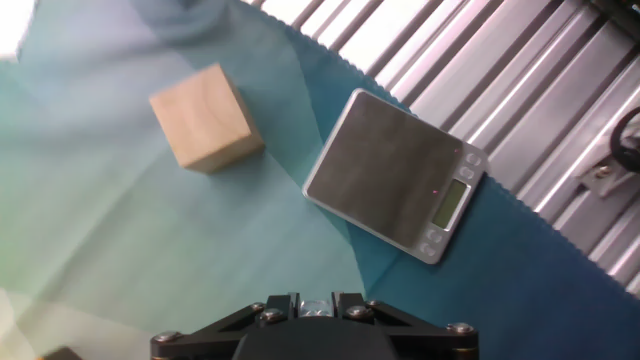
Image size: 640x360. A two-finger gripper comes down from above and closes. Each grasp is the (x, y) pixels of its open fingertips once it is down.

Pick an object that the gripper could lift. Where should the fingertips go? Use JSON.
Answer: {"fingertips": [[165, 146], [256, 101]]}

